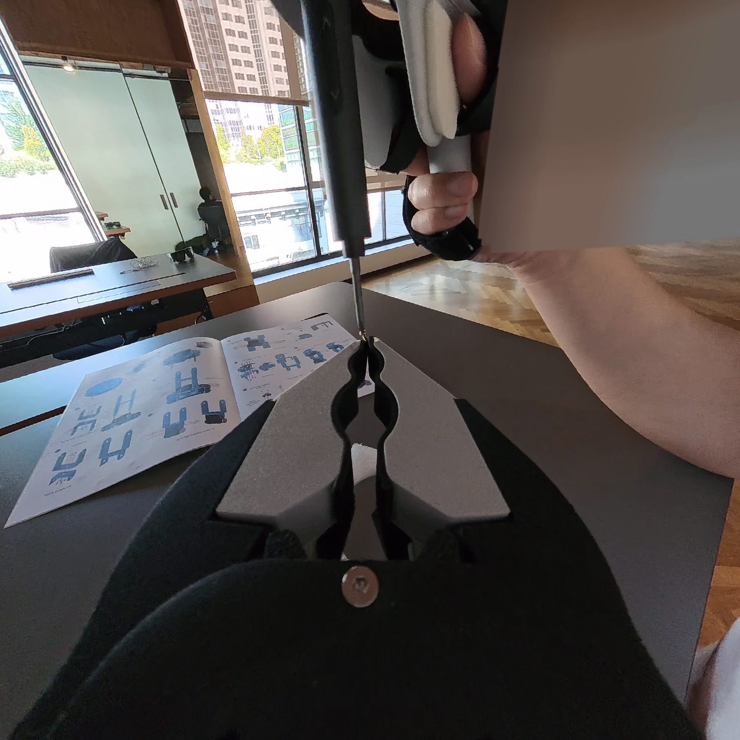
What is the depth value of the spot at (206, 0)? 243.7 cm
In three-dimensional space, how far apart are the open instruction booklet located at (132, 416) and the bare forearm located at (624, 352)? 50.3 cm
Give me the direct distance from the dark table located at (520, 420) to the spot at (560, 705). 33.6 cm
